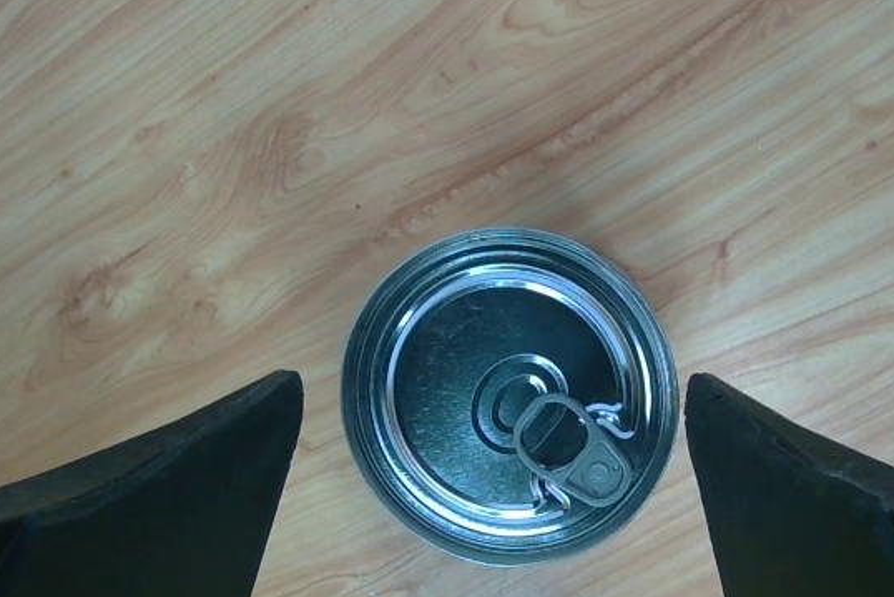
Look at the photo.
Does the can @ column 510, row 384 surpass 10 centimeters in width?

no

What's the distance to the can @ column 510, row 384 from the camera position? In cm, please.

16.0 centimeters

